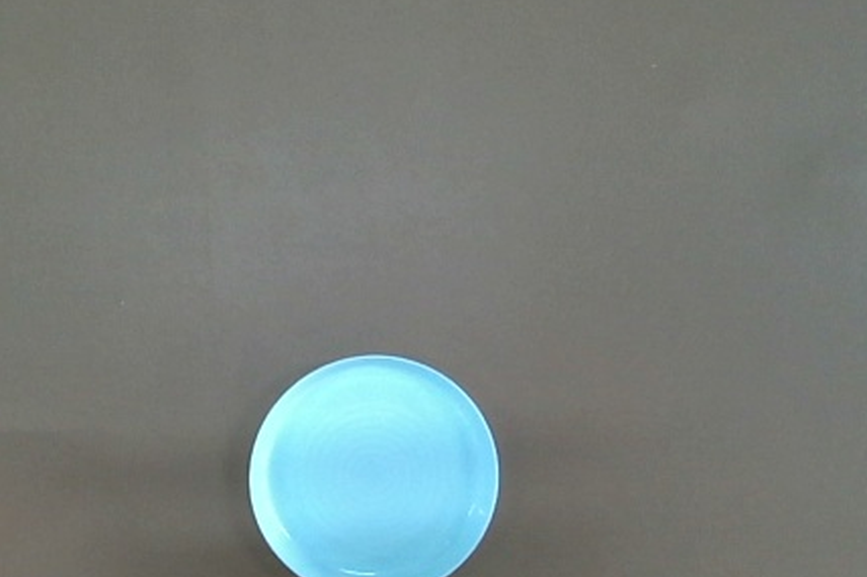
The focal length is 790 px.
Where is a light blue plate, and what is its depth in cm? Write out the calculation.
Location: (373, 458)
Edge pixels: (250, 477), (497, 477)
Span in pixels = 497 - 250 = 247 px
Real span ~ 18.4 cm
Depth = focal length * real span / span in pixels = 790 * 18.4 / 247 = 58.9 cm
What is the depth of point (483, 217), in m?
0.577
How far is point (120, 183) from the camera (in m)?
0.570
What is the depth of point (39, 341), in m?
0.581
